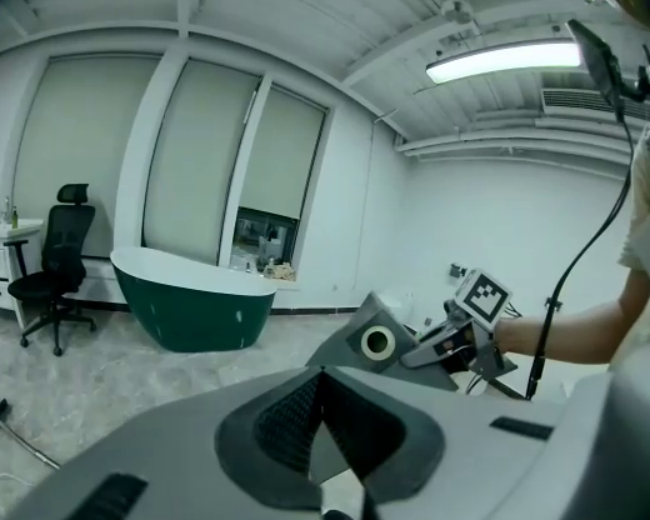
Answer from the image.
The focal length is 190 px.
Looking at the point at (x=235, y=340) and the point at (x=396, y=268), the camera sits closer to the point at (x=235, y=340).
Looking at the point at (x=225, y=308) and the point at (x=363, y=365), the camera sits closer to the point at (x=363, y=365).
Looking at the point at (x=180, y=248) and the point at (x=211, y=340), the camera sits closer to the point at (x=211, y=340).
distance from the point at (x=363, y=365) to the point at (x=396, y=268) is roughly 259 cm
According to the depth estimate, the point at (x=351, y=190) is 230 cm from the camera.
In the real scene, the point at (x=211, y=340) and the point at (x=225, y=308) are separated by 31 cm, point to point.
